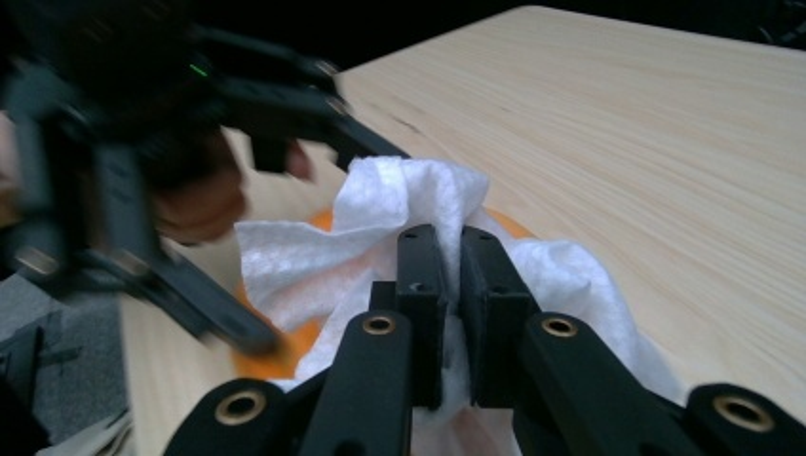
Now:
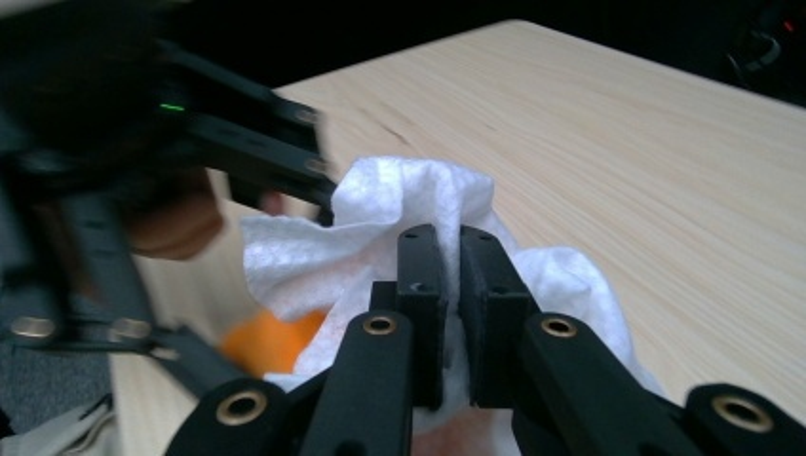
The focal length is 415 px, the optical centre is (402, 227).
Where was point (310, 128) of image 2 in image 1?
moved
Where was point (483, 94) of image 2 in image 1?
[497, 78]
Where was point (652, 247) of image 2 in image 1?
[691, 215]
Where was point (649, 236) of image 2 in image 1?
[686, 204]
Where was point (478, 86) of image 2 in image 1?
[490, 72]
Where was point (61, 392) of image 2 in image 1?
[105, 411]
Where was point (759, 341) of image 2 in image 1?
out of view
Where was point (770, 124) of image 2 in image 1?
out of view
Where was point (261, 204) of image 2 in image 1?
moved
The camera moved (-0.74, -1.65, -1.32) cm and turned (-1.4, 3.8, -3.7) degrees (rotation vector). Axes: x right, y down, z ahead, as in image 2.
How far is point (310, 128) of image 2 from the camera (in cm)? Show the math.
Same point in image 1: it moved, so can't triangulate
Depth ≈ 15.5 cm
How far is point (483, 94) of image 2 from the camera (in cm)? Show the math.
Same point in image 1: (497, 78)
Lens distortion: small
Corrected for the turn = (497, 78) rotated by (1.4, -3.8, 3.7) degrees = (479, 74)
Shift in y = 74 - 94 = -20 px
Pixels from centre = 74 - 227 = -153 px
Depth = (focal length · move down - pixels from centre · move ahead) / shift = (415 · (-1.65) - (-153) · (-1.32)) / (-20) = (-684.75 - 201.96) / (-20) = -886.71 / (-20) = 44.3 cm
